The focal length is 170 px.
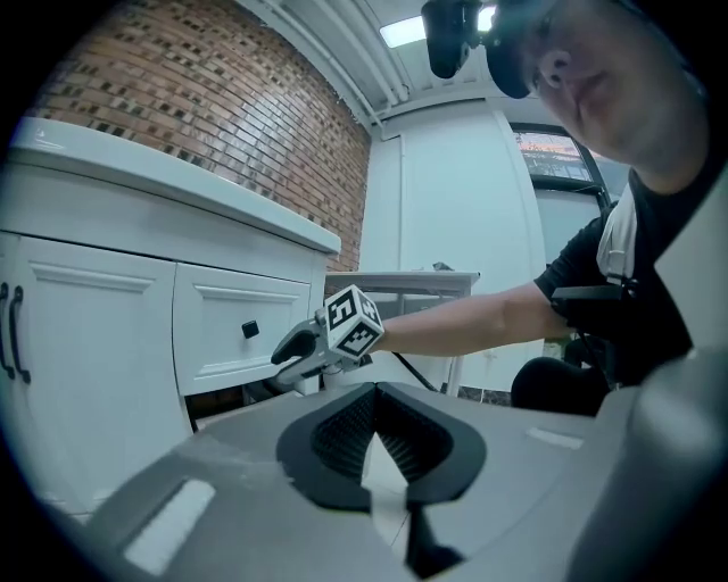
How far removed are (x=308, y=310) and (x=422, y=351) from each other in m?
0.285

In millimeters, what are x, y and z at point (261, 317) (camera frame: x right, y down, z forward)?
(-218, 53, 321)

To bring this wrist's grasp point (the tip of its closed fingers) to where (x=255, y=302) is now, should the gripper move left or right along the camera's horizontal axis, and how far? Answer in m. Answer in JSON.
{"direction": "left", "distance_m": 0.233}

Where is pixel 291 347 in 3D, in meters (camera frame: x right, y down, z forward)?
(-0.136, 0.100, 0.290)

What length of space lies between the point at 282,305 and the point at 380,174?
1398 millimetres

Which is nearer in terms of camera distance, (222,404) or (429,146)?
(222,404)

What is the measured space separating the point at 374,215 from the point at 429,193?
43.3 cm

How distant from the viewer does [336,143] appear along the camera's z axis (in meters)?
1.007

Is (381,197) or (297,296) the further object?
(381,197)

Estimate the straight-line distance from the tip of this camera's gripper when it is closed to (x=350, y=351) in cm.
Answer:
15.0

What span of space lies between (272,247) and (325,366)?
26.3cm

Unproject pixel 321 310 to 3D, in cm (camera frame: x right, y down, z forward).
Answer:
(-7.3, 3.0, 27.3)

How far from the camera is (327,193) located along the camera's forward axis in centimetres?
99.3

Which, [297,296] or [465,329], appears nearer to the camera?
[465,329]

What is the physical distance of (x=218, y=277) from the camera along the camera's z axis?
250mm

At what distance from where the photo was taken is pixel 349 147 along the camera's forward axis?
1132 millimetres

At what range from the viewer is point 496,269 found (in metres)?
0.849

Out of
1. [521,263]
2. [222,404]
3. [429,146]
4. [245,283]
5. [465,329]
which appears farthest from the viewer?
[429,146]

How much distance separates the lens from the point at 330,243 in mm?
428

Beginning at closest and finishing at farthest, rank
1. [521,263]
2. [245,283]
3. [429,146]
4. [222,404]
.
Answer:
[245,283] → [222,404] → [521,263] → [429,146]

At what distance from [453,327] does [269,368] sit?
372mm

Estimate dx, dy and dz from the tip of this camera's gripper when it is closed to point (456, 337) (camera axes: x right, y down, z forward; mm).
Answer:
(131, 16, 134)

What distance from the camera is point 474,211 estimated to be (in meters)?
0.920

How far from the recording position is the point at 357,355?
0.265m

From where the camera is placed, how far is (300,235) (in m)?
0.348

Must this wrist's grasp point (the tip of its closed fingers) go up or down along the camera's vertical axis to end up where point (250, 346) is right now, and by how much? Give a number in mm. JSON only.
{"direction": "down", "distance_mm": 58}

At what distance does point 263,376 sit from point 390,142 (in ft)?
6.076
